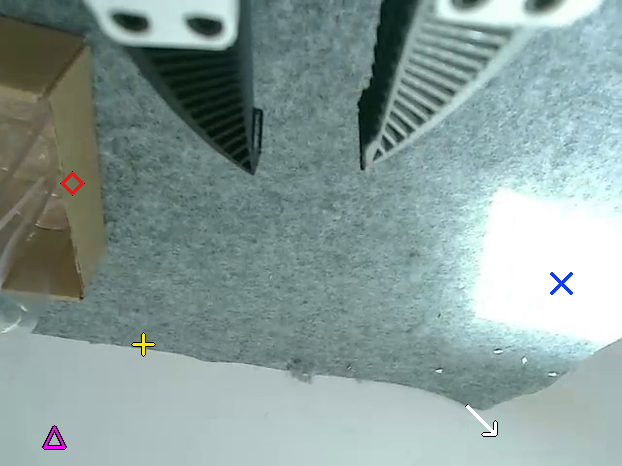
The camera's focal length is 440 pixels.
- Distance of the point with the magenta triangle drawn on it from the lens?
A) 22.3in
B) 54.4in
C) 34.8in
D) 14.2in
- D
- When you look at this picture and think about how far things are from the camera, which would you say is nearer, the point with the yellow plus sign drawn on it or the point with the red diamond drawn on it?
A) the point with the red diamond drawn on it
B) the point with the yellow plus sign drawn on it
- A
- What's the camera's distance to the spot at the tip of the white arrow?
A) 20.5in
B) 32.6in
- A
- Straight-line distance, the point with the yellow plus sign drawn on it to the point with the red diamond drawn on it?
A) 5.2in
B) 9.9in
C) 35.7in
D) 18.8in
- B
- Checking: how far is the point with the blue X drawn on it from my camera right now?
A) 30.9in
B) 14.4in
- B
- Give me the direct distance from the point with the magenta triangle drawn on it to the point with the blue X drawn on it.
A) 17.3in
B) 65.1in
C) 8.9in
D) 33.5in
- A
